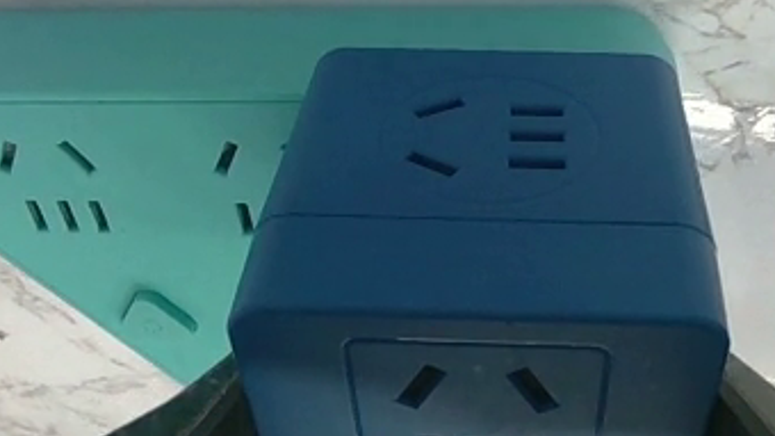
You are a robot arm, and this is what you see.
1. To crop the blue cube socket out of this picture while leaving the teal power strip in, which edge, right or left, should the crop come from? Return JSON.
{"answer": "right"}
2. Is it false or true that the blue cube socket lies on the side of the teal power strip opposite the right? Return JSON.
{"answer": "false"}
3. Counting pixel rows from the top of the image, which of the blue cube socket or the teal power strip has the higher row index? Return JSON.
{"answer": "the blue cube socket"}
